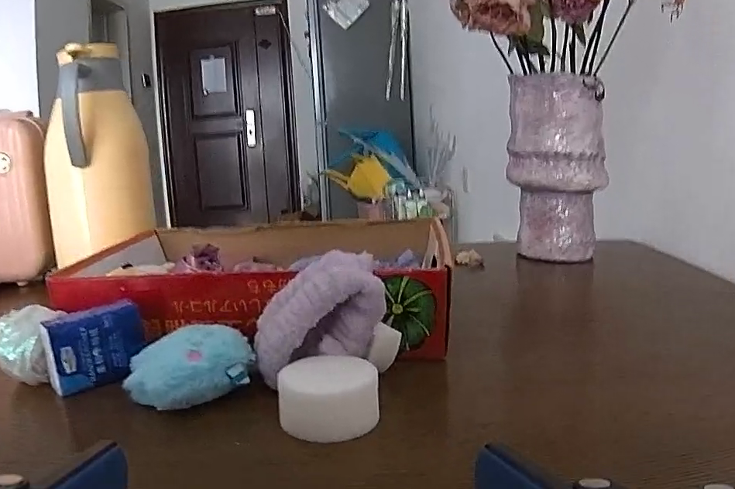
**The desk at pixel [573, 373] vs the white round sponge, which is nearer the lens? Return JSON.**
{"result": "white round sponge"}

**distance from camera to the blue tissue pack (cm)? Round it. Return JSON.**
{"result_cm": 39}

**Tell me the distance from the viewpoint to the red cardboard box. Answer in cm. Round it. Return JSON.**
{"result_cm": 42}

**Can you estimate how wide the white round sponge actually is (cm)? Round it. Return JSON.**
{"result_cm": 6}

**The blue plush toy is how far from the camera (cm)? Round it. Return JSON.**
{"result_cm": 35}

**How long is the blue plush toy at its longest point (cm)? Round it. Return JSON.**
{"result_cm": 8}

